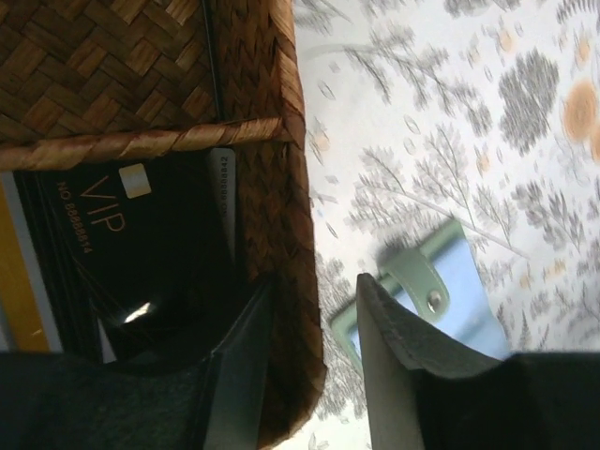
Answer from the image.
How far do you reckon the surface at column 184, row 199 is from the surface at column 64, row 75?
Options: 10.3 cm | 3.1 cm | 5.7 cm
5.7 cm
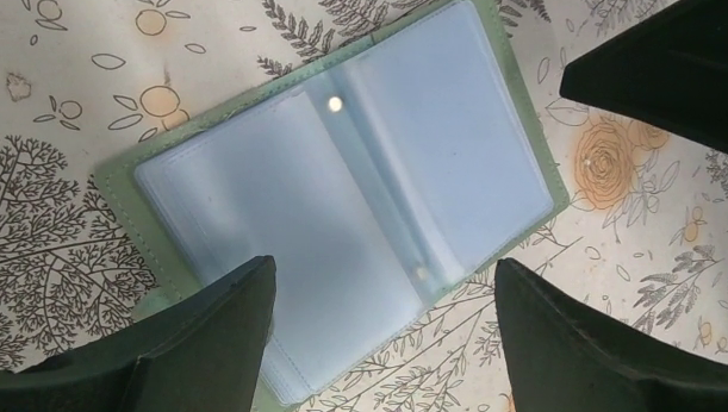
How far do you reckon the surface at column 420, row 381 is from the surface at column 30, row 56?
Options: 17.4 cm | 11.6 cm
17.4 cm
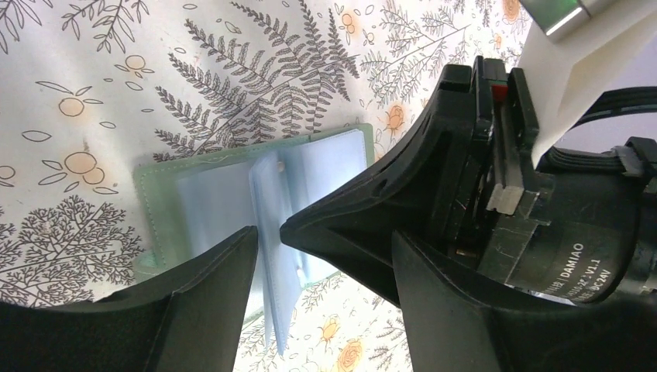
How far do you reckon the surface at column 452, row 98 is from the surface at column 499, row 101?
2.1 cm
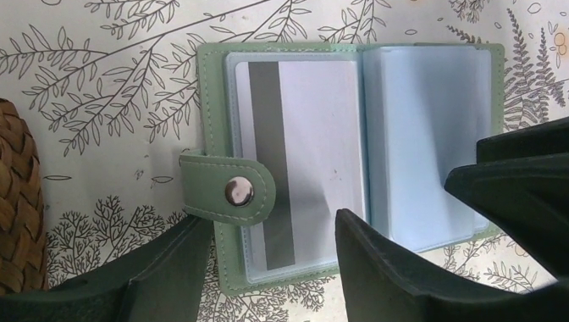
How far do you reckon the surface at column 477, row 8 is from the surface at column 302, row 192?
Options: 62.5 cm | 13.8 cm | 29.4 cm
13.8 cm
